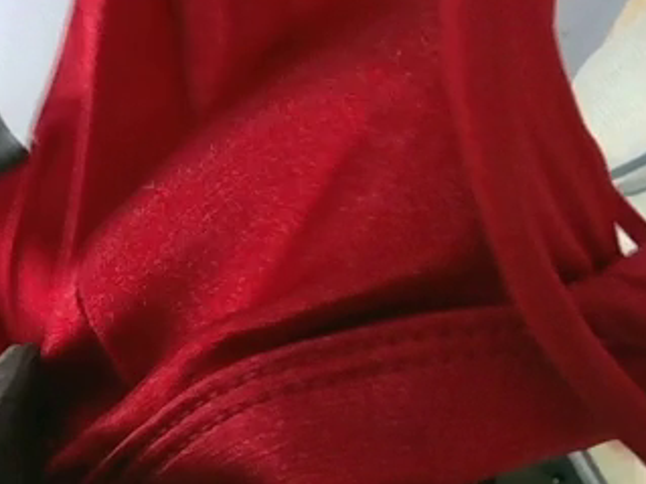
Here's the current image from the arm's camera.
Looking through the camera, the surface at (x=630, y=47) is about 623 mm away.
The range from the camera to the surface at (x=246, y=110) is 131 mm.
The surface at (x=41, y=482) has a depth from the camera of 124 mm.
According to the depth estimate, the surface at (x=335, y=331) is 116 mm from the camera.
